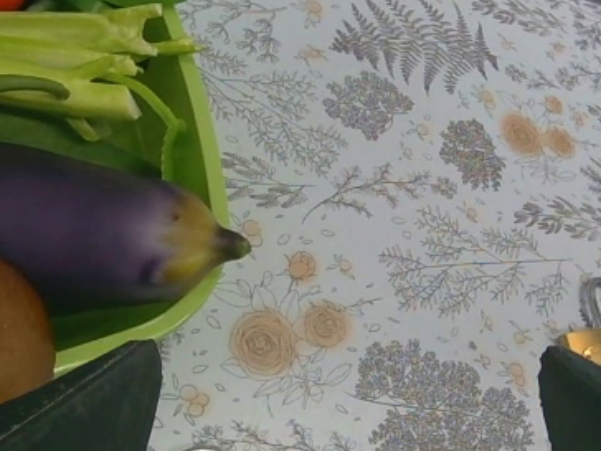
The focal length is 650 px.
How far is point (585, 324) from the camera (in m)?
0.484
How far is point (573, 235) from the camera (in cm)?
51.1
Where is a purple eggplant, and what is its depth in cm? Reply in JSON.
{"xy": [99, 237], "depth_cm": 24.4}
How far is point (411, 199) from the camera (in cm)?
45.5
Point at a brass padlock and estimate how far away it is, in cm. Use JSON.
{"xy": [595, 344], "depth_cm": 46.1}
